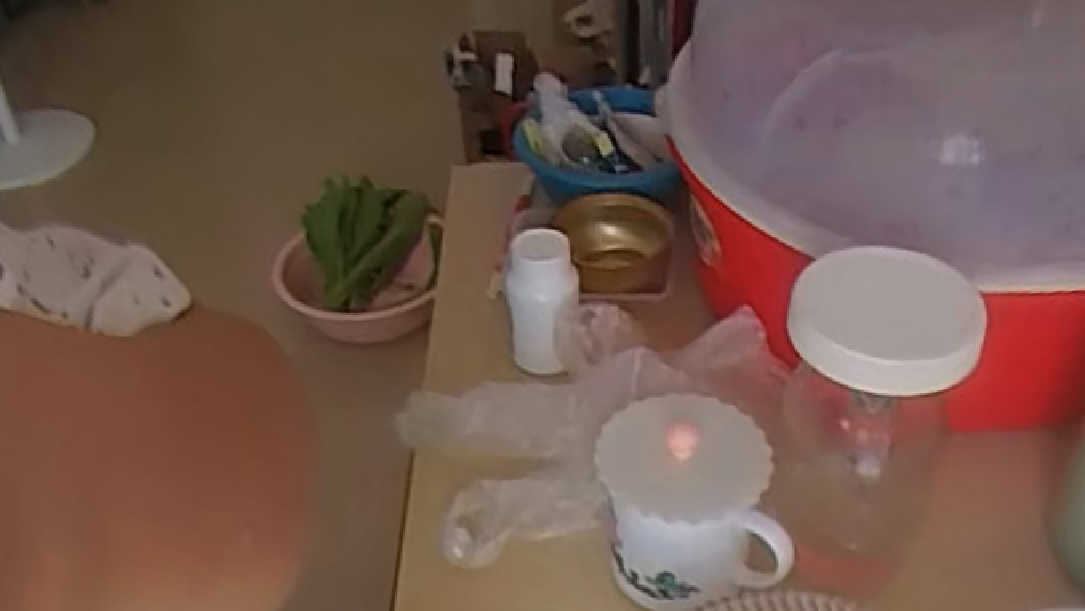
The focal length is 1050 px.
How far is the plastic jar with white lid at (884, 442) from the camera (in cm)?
58.0
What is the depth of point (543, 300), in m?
0.725
